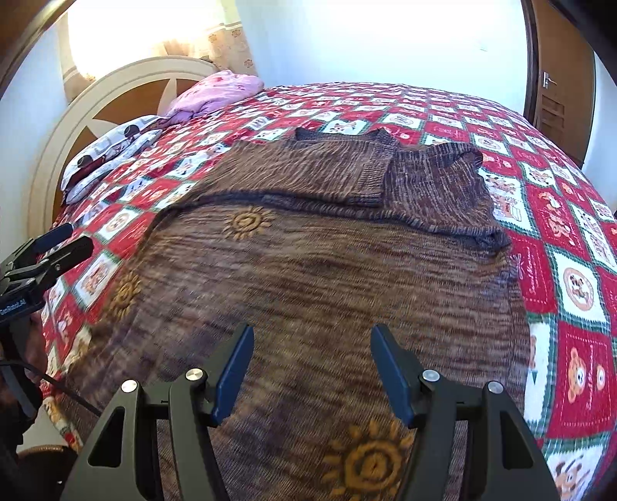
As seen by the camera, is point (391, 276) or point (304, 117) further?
point (304, 117)

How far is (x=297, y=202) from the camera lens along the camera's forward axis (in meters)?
0.229

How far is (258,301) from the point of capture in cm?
16.7

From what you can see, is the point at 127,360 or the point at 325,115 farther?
the point at 325,115

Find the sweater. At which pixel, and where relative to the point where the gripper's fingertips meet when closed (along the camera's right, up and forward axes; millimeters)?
(328, 270), offset (12, 33, 46)

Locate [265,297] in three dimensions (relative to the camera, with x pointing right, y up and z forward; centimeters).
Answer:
(-3.3, -2.3, 16.7)

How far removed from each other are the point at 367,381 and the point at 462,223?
15.9 cm

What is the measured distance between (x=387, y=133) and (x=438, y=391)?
1.135ft

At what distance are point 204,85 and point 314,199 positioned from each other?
1.395 m

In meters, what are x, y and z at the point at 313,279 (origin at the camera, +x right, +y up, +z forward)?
(0.002, -0.010, 0.171)

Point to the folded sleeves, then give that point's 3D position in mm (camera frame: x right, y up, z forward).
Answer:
[347,170], at (43, 110, 258)

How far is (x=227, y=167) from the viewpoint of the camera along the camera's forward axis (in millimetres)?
329

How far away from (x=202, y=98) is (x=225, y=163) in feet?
3.384

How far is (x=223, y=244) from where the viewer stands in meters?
0.214

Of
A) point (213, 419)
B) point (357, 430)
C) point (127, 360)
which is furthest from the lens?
point (127, 360)

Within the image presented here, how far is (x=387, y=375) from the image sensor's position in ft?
0.270

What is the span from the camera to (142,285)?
203mm

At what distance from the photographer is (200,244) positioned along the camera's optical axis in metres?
0.223

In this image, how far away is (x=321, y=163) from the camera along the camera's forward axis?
272mm
